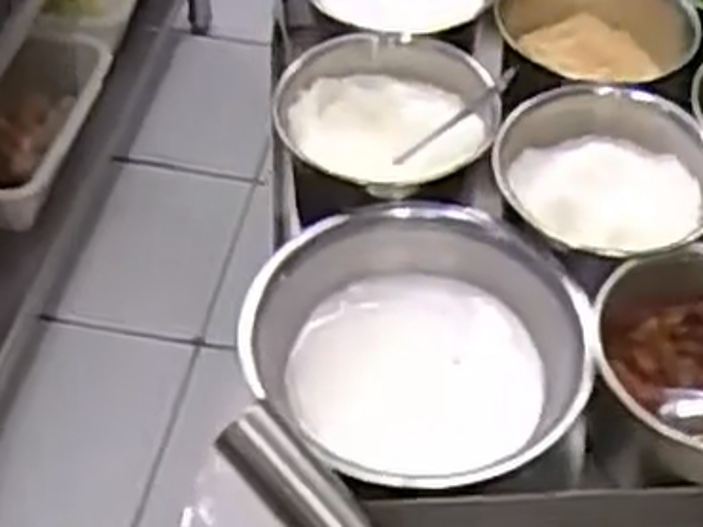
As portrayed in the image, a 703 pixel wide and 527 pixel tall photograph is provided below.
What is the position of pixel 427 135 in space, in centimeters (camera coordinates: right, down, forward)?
(4.3, -7.3, 72.8)

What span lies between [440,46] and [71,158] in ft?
2.979

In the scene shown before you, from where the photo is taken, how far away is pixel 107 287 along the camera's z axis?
1.697 metres

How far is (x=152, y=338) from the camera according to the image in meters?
1.674

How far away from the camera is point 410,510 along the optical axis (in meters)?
0.625

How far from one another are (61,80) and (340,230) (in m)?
1.025

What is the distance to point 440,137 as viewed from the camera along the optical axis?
2.342 ft

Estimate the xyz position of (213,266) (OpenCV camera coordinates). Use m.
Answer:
(-0.185, 0.002, 1.755)

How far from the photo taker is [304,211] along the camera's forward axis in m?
0.725

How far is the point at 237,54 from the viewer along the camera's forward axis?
1.950 metres

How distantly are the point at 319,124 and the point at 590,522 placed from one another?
0.262 meters

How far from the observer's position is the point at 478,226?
26.86 inches

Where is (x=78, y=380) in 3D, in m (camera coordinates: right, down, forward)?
(-0.350, 0.147, 1.706)

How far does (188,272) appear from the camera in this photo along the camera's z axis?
1.746m

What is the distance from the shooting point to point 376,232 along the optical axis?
2.267ft

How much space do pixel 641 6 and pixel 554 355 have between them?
0.807ft
